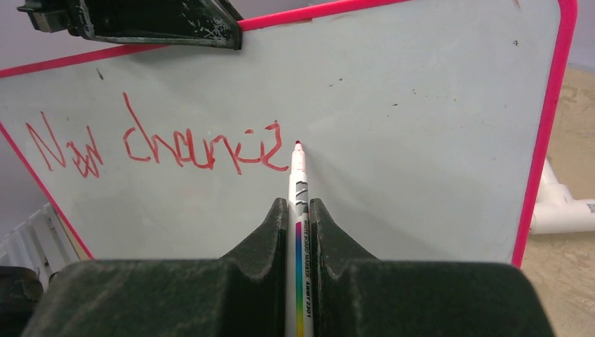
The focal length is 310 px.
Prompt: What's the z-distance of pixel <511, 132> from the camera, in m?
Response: 0.162 metres.

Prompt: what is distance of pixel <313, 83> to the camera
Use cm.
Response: 17.8 centimetres.

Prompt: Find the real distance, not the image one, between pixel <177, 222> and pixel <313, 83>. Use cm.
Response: 18.0 centimetres.

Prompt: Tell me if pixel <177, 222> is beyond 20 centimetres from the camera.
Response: Yes.

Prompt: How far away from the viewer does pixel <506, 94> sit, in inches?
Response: 6.1 inches.

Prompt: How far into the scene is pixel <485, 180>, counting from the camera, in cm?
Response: 17.9 centimetres.

